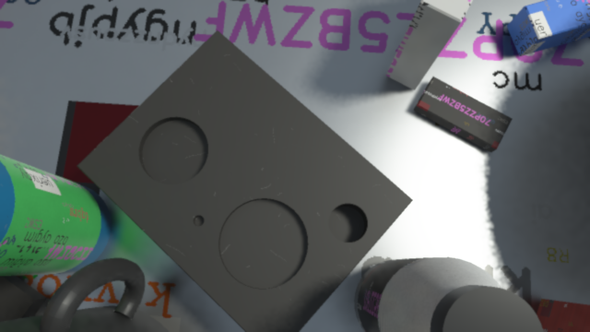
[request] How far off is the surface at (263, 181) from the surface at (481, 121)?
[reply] 13.8 centimeters
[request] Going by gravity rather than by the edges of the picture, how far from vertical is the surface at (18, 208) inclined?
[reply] 0 deg
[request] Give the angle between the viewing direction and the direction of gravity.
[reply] 12 deg
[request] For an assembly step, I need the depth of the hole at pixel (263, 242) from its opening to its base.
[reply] 0.4 centimeters
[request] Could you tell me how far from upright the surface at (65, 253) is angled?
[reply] 0 deg
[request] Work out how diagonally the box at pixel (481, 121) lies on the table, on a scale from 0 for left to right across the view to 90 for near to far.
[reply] 31 deg
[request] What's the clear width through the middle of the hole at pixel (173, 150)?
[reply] 3.7 centimeters
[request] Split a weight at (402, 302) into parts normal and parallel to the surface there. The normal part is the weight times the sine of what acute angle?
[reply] 24 deg
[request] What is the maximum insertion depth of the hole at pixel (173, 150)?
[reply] 0.6 centimeters
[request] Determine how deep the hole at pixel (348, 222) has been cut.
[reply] 1.3 centimeters
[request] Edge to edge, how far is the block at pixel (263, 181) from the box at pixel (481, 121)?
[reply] 5.3 centimeters
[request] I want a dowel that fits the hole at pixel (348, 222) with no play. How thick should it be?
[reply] 2.0 centimeters
